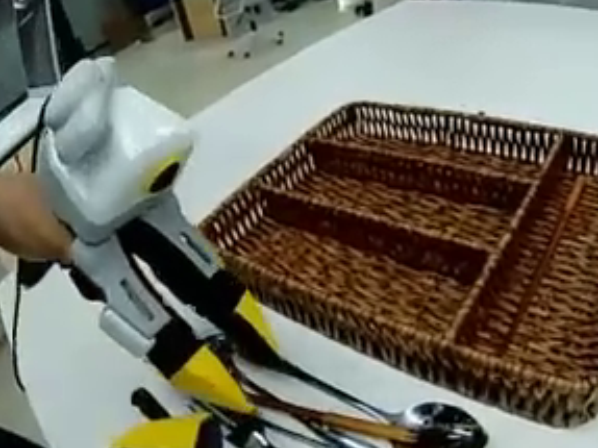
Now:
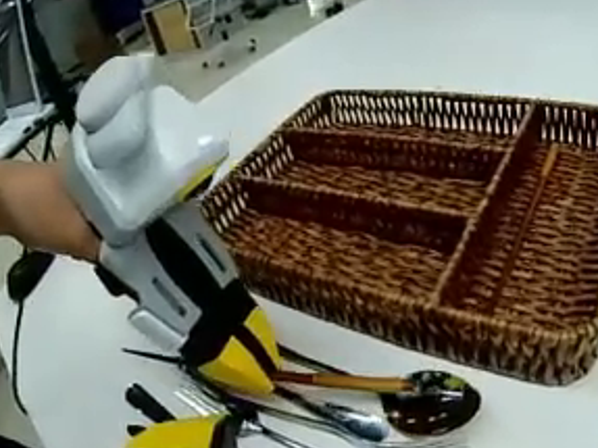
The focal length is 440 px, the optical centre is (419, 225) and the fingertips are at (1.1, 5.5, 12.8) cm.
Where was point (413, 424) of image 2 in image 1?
out of view
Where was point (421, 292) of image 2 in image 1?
[437, 323]
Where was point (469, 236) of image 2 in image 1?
[489, 272]
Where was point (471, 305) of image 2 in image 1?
[486, 340]
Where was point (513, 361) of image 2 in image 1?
[524, 402]
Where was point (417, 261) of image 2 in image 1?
[434, 289]
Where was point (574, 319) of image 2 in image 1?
[586, 362]
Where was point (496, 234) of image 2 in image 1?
[516, 267]
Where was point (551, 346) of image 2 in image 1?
[562, 393]
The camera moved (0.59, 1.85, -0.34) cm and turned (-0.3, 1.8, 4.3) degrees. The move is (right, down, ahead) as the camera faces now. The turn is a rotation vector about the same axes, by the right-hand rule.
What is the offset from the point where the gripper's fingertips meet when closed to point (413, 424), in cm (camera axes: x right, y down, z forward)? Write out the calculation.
Match in image 1: out of view, so can't triangulate
Estimated depth ≈ 23.1 cm
Right of the camera ≈ -0.4 cm
Down from the camera ≈ 11.3 cm
From the fingertips = (right, down, depth) - fingertips = (-0.4, 11.3, 23.1) - (1.1, 5.5, 12.8) = (-1.5, 5.8, 10.3) cm
Between the fingers? no
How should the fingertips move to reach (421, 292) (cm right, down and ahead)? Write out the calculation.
Match in image 1: (437, 323)
Lens distortion: small
Without the rotation = (437, 323) rotated by (0.3, -1.8, -4.3) degrees = (430, 319)
Disparity in y = 319 - 292 = 27 px
Pixels from centre = 319 - 225 = 94 px
Depth = (focal length × move down - pixels from centre × move ahead) / disparity = (440 × 1.85 - 94 × (-0.34)) / 27 = (814 - (-31.96)) / 27 = 845.96 / 27 = 31.3 cm
Right of the camera = (x - centre x) × depth / focal length = (421 - 419) × 31.3 / 440 = 0.1 cm
Down from the camera = (y - centre y) × depth / focal length = (292 - 225) × 31.3 / 440 = 4.8 cm
From the fingertips = (right, down, depth) - fingertips = (0.1, 4.8, 31.3) - (1.1, 5.5, 12.8) = (-1.0, -0.7, 18.5) cm
Between the fingers? no
